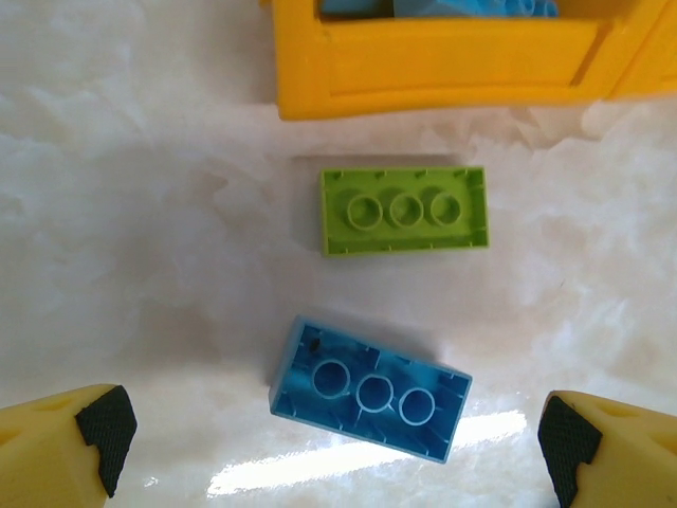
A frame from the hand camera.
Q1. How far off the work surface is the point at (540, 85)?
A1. 3.7 cm

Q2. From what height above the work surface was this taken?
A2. 15.8 cm

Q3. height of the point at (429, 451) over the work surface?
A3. 2.0 cm

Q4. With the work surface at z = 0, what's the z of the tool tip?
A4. 6.5 cm

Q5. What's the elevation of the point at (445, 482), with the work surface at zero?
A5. 0.0 cm

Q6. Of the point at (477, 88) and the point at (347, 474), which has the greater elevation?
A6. the point at (477, 88)

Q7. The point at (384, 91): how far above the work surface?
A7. 3.5 cm

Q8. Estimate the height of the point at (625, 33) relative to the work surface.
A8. 4.9 cm

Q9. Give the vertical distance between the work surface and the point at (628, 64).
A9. 4.2 cm

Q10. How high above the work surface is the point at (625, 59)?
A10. 4.3 cm

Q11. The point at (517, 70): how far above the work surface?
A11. 4.1 cm

